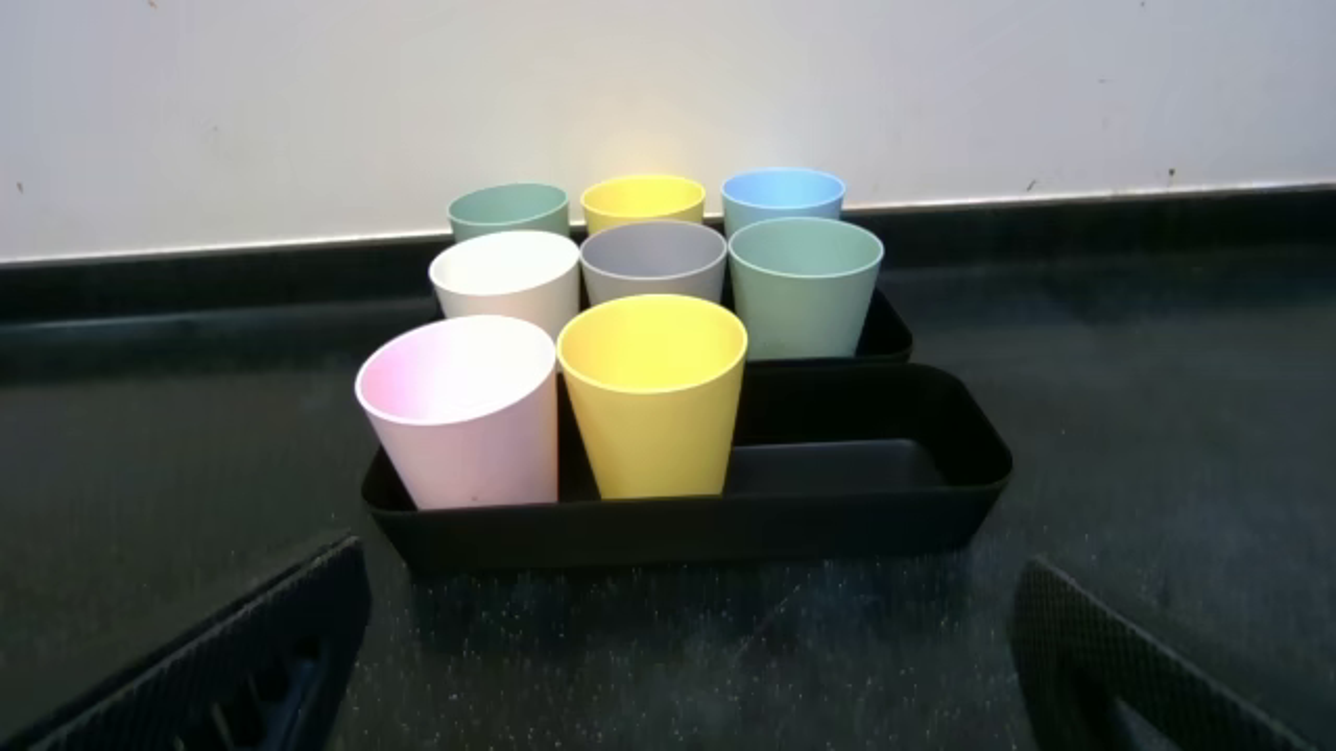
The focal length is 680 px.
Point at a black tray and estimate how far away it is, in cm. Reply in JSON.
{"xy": [869, 468], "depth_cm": 33.2}
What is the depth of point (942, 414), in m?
0.324
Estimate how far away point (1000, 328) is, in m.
0.444
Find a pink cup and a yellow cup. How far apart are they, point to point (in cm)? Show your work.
Pink cup: pixel (456, 384), depth ≈ 29.2 cm
Yellow cup: pixel (652, 347), depth ≈ 30.7 cm
Offset across the image ≈ 8.6 cm
Depth offset = 30.7 - 29.2 = 1.5 cm
Distance = √(offset across the image² + depth offset²) = √(8.6² + 1.5²) = 8.7 cm
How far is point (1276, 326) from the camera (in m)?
0.435
